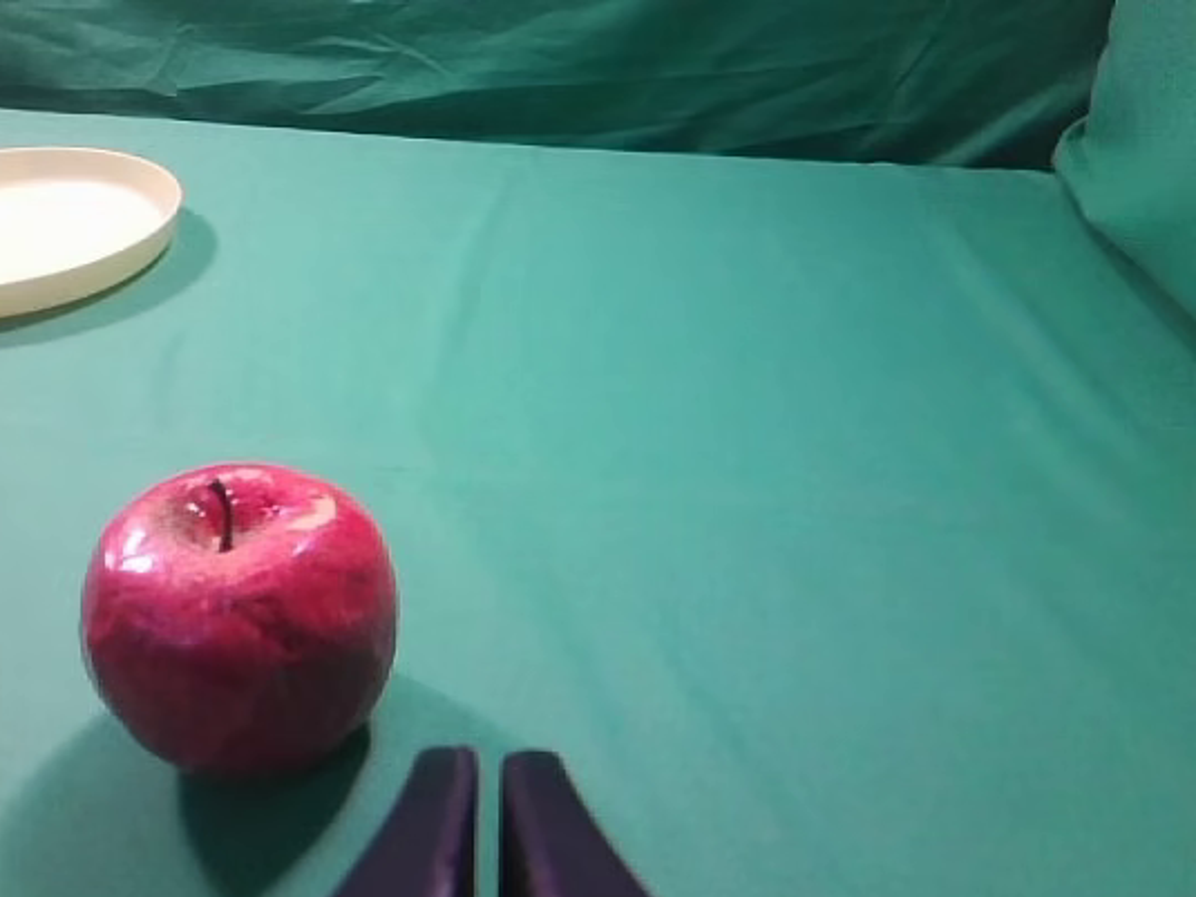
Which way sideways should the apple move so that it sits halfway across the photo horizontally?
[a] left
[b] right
b
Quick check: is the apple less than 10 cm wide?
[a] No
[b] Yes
b
